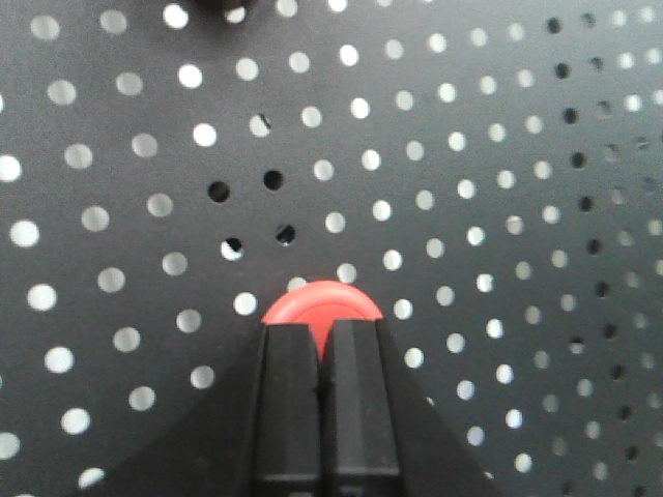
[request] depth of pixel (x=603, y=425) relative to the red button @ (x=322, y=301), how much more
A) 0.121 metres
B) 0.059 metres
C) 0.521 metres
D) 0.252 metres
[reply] B) 0.059 metres
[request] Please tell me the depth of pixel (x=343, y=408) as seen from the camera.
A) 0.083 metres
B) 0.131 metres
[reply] A) 0.083 metres
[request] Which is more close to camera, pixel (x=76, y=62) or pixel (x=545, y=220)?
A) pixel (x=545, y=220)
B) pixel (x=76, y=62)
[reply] B) pixel (x=76, y=62)
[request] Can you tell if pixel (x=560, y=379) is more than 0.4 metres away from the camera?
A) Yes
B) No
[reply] B) No
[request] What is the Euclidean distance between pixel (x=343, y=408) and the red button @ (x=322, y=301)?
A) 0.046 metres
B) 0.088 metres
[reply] A) 0.046 metres
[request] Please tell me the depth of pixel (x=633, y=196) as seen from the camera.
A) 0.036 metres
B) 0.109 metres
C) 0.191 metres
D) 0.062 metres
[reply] C) 0.191 metres
